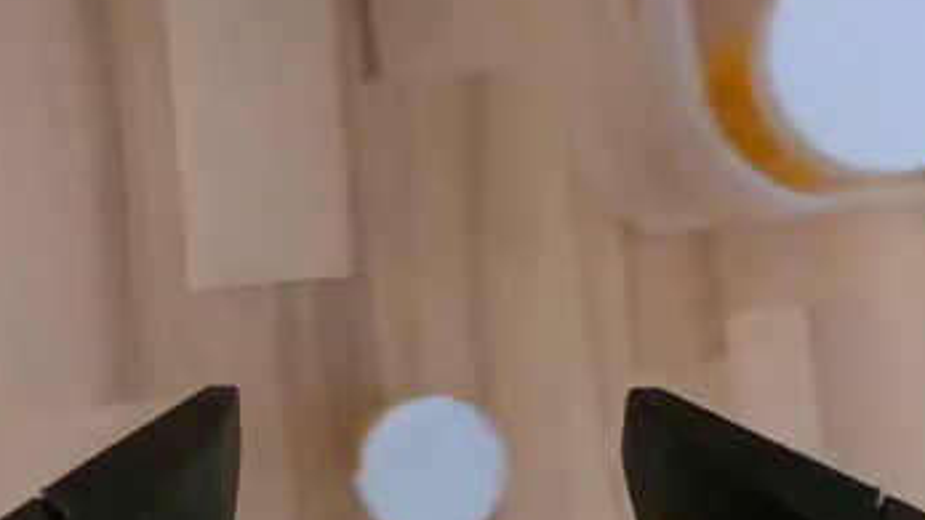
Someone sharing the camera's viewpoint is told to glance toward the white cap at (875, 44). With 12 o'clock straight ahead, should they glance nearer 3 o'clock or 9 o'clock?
3 o'clock

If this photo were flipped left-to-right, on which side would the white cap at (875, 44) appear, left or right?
left

